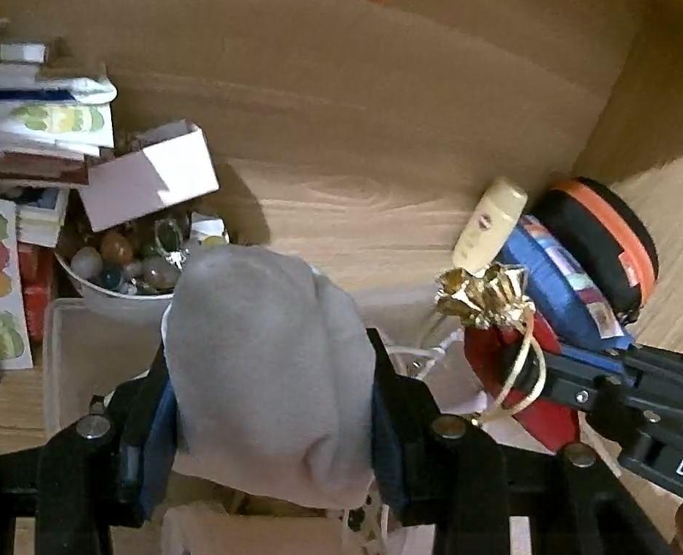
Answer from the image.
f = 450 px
measured depth of the surface at x=262, y=273: 10.6 cm
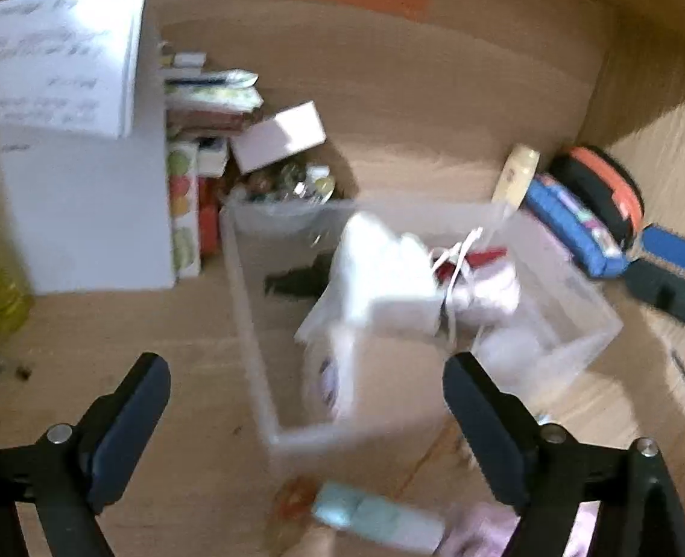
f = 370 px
measured depth of the surface at x=366, y=283: 18.3 cm
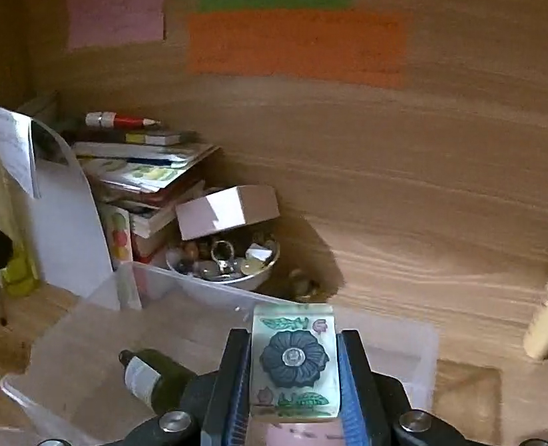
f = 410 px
measured depth of the surface at x=509, y=389: 28.7 cm
